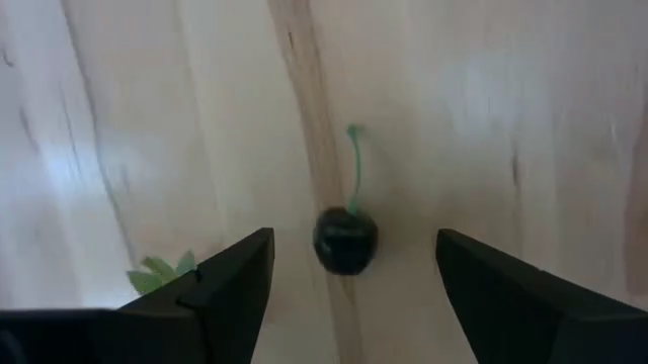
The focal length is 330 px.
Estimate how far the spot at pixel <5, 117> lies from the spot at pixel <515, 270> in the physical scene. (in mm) 228 millimetres
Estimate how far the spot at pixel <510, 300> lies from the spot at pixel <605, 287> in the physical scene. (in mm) 71 millimetres
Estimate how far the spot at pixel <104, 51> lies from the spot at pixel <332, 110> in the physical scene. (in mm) 107 millimetres
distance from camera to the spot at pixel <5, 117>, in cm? 16.2 centimetres
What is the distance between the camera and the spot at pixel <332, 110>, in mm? 124 millimetres
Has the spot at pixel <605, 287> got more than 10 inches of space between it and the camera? no
